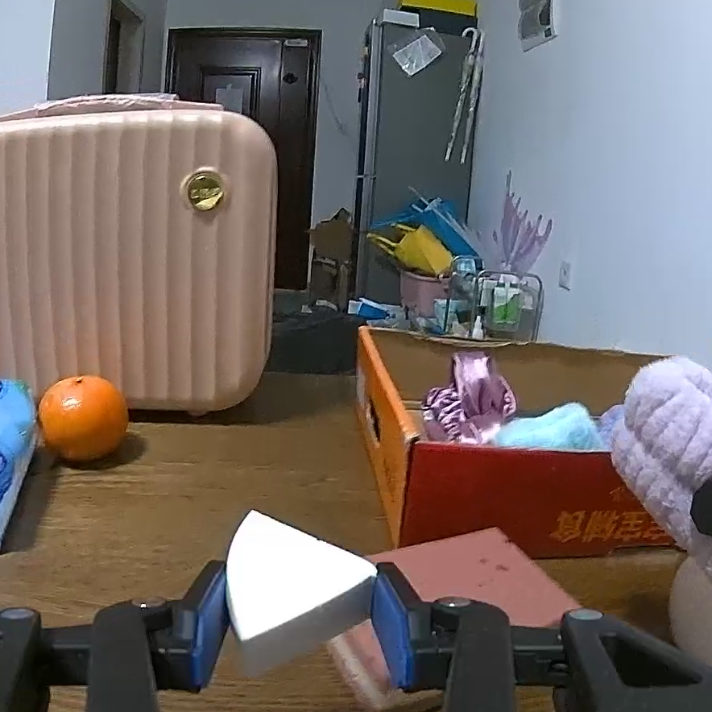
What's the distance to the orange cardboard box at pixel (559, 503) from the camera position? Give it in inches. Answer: 12.0 inches
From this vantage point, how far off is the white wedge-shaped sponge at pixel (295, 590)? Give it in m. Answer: 0.139 meters
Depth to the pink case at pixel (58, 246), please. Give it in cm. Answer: 40.4 centimeters
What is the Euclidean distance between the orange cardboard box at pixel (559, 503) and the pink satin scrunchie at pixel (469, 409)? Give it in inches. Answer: 5.2 inches
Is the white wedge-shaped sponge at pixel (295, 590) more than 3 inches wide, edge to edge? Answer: nope
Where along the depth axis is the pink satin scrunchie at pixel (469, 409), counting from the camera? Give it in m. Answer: 0.423 meters
